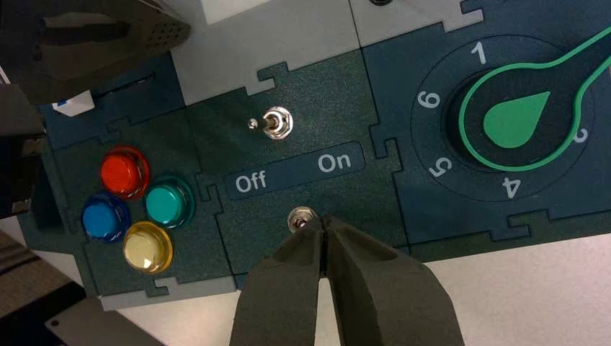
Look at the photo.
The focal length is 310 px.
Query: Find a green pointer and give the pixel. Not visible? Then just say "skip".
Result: column 515, row 119
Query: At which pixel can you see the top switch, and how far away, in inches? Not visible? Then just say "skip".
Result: column 277, row 122, 6.2 inches
